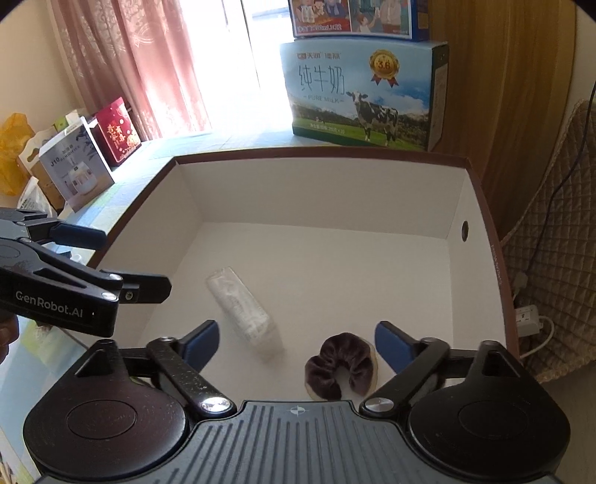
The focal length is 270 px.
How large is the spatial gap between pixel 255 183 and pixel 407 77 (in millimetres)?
269

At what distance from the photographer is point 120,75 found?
3.840 ft

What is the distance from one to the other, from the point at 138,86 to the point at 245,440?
1.881 metres

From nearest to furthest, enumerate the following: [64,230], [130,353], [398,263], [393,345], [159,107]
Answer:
1. [130,353]
2. [393,345]
3. [64,230]
4. [398,263]
5. [159,107]

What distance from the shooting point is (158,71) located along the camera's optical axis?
4.013 feet

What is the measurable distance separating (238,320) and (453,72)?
0.609 m

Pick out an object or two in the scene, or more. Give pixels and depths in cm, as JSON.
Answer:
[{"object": "scrunchie", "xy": [341, 366], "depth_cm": 21.6}, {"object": "packet", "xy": [244, 306], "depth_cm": 24.0}]

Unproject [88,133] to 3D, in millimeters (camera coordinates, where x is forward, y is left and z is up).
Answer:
(453, 473, 283)

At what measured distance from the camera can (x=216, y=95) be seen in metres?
1.373

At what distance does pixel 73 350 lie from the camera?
0.951ft

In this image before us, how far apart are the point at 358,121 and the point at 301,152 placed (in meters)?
0.220

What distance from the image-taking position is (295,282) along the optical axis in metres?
0.312

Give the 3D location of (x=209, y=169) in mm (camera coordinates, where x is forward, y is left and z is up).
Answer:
(318, 108, 109)

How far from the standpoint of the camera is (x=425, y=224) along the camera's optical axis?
0.995 feet

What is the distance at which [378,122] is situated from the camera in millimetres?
407

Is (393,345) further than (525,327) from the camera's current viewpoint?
No

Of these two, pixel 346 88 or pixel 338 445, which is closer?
pixel 338 445

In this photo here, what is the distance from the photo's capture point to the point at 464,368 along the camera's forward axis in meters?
0.077
